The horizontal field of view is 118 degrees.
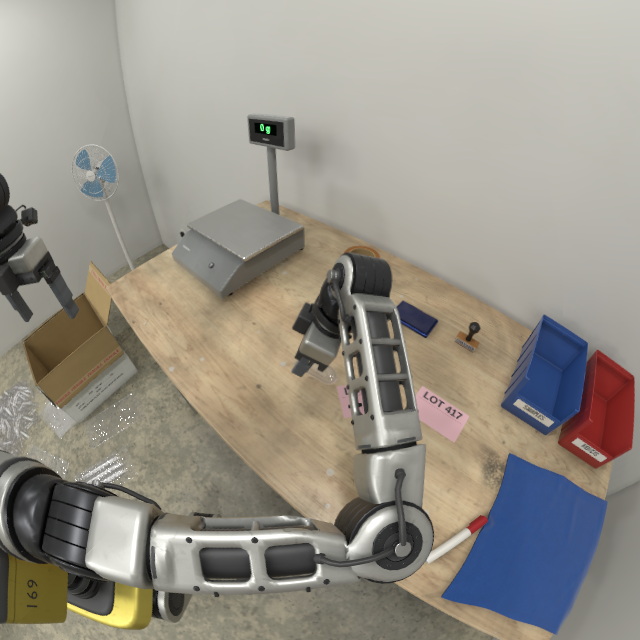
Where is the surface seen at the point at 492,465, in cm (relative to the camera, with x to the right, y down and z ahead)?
(34.9, 29.4, 51.1)

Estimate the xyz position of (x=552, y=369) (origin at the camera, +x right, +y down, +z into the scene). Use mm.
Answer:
(625, 133, 662)

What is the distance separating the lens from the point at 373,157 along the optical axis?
0.818m

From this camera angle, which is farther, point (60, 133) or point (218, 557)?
point (60, 133)

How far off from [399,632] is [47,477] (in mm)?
1411

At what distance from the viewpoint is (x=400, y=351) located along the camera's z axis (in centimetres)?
32.4

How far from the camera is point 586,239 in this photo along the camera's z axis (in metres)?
0.524

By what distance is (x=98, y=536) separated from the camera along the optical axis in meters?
0.171

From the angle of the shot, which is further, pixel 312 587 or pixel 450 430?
pixel 450 430

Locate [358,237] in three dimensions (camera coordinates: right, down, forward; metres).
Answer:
(0.134, -0.288, 1.048)

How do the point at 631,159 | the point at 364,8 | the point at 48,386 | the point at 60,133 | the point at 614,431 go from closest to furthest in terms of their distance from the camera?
1. the point at 631,159
2. the point at 614,431
3. the point at 364,8
4. the point at 48,386
5. the point at 60,133

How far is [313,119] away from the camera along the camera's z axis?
0.861 meters

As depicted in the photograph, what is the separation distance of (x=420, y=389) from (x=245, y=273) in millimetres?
541

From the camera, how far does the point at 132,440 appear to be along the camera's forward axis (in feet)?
4.462

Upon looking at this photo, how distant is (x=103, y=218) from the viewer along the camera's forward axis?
2.013 metres

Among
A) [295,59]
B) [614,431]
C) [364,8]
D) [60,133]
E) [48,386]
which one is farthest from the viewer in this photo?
[60,133]

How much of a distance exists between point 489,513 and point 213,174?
5.652 ft

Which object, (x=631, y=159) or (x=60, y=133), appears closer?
(x=631, y=159)

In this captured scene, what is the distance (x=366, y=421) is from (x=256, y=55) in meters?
1.202

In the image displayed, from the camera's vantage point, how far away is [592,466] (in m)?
0.466

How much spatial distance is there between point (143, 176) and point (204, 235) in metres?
1.928

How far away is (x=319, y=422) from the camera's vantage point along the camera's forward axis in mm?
590

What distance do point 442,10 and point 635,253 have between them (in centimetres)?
71.8
